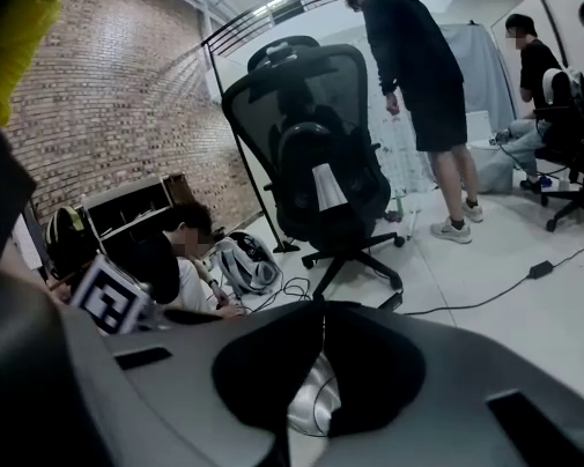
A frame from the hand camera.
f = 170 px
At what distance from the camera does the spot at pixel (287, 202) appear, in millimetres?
Roughly 702 millimetres.
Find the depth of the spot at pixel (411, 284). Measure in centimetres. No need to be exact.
Roughly 68 centimetres.
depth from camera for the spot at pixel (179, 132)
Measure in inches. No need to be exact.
Roughly 80 inches.
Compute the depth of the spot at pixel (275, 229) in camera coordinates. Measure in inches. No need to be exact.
Roughly 57 inches.
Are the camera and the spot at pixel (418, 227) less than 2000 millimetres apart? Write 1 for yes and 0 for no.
1
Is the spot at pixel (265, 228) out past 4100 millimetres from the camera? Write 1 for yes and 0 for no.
0
